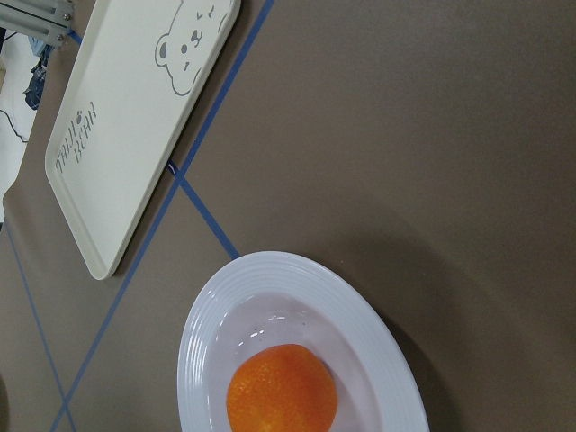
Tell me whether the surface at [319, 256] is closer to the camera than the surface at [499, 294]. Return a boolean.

False

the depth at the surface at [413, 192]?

262 millimetres

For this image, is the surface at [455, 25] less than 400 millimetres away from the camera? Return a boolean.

True

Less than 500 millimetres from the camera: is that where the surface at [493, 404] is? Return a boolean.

True

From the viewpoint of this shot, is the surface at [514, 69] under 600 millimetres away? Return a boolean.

True

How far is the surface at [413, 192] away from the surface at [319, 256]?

85 millimetres

